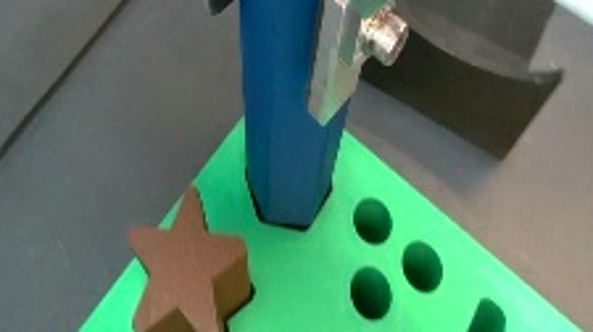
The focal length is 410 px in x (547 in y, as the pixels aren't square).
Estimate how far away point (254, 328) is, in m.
0.214
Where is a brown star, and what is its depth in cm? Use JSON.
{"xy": [188, 280], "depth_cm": 17.5}
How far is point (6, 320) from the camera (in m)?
0.269
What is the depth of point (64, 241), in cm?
29.0
